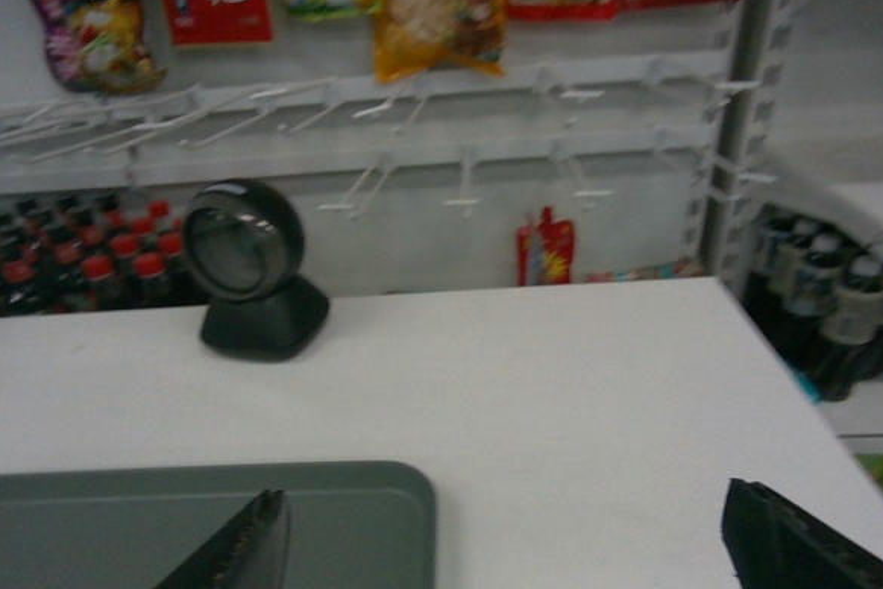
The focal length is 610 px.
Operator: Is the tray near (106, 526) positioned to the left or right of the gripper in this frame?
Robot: left
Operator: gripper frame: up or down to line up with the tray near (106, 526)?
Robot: down
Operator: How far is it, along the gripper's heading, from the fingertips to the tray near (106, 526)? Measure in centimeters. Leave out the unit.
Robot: 18.0
